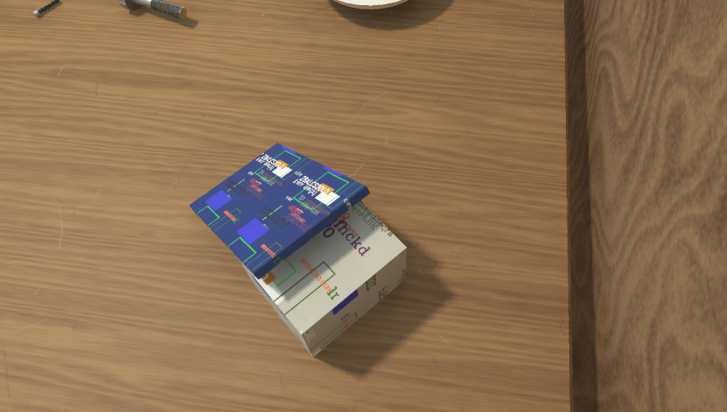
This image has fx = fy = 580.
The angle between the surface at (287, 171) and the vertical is 55°.
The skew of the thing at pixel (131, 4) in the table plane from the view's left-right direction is 26°.
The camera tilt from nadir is 28°.
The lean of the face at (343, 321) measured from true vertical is 0°.
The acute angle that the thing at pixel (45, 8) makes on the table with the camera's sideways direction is 45°.
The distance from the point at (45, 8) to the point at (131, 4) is 2.5 in.
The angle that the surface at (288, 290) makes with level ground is 0°.
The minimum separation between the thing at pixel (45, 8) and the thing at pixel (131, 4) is 1.9 in.
